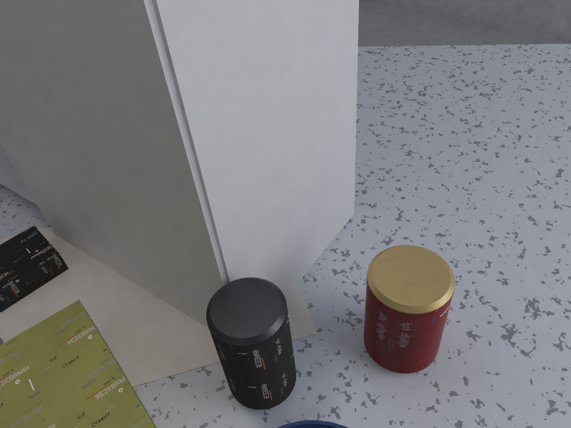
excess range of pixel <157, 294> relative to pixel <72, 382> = 12.2 centimeters
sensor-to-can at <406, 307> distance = 40.4 centimeters
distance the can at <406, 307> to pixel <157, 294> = 29.0 centimeters
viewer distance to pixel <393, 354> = 45.3 centimeters
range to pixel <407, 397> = 46.1 centimeters
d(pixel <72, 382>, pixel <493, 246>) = 46.8 centimeters
